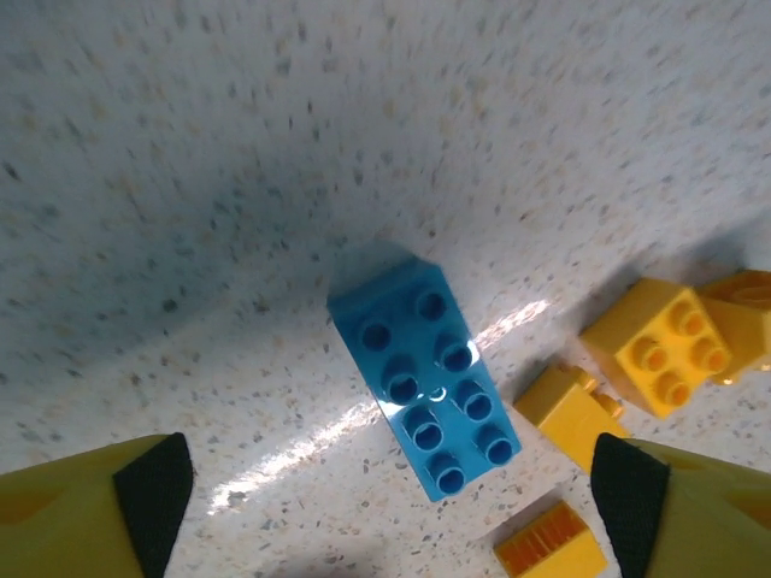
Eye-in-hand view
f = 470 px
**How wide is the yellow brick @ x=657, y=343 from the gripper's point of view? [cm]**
3.6

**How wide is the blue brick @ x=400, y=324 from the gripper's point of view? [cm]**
3.0

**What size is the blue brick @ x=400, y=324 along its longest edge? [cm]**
6.5

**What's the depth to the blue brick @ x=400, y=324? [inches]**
4.9

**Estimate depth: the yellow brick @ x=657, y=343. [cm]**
14.0

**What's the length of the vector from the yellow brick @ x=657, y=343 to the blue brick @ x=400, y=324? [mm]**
79

